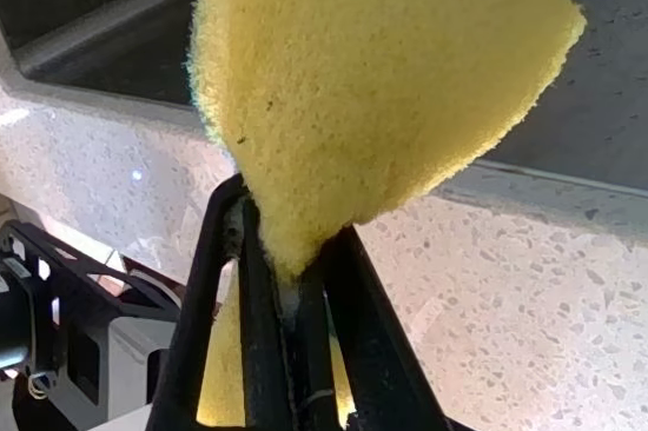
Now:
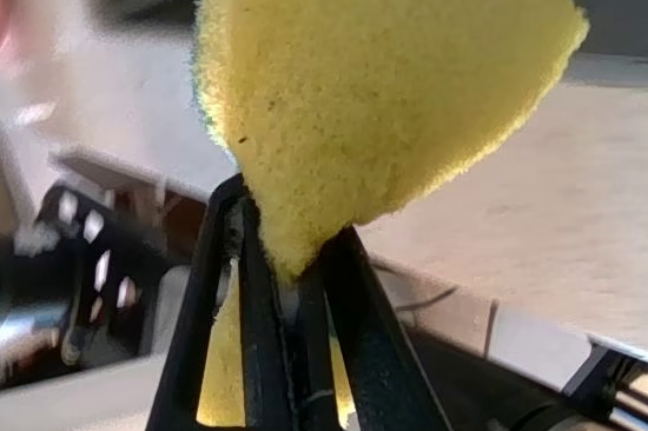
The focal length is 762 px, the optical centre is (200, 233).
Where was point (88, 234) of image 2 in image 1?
[42, 273]
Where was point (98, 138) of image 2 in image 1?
[27, 194]
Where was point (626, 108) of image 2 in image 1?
[491, 226]
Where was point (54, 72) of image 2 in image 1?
out of view
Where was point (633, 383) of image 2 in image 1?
hidden
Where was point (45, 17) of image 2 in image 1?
out of view
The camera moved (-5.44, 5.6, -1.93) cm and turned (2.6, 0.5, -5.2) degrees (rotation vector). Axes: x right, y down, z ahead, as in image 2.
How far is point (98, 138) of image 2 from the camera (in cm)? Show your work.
Match in image 1: (27, 194)
Lens distortion: small
Without the rotation = (27, 194) rotated by (-2.6, -0.5, 5.2) degrees = (23, 213)
Parallax in x = 23 − 98 = -75 px
Pixels from centre = 23 − 200 = -177 px
Depth = (focal length × move right − pixels from centre × move ahead) / parallax = (762 × (-5.44) − (-177) × (-1.93)) / (-75) = (-4145.28 − 341.61) / (-75) = -4486.89 / (-75) = 59.8 cm
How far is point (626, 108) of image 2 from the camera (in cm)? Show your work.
Match in image 1: (491, 226)
Lens distortion: small
Without the rotation = (491, 226) rotated by (-2.6, -0.5, 5.2) degrees = (482, 287)
Parallax in y = 287 − 108 = 179 px
Pixels from centre = 287 − 233 = 54 px
Depth = (focal length × move down − pixels from centre × move ahead) / parallax = (762 × 5.6 − 54 × (-1.93)) / 179 = (4267.2 − (-104.22)) / 179 = 4371.42 / 179 = 24.4 cm
